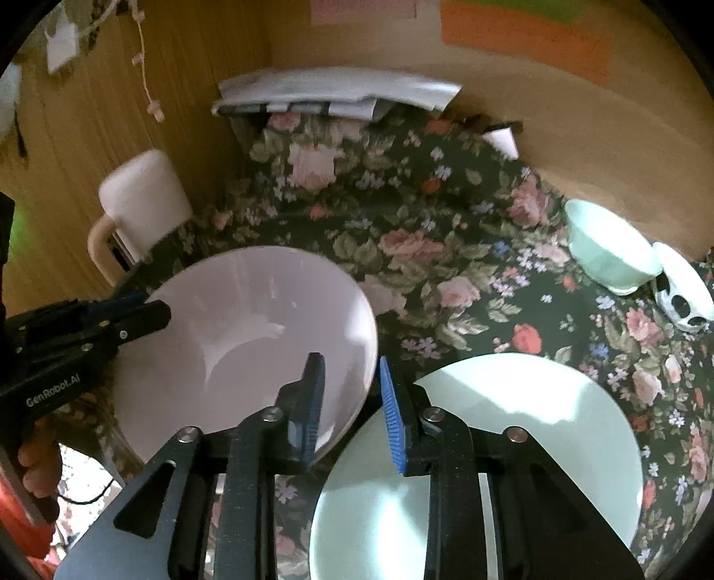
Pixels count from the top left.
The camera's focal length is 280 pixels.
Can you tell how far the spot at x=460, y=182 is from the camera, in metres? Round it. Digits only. 0.23
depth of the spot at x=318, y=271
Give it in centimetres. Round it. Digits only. 16
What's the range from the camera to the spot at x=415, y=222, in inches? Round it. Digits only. 11
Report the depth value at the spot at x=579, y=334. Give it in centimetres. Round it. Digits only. 17
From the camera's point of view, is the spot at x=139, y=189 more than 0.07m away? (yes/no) yes
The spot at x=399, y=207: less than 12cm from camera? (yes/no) no
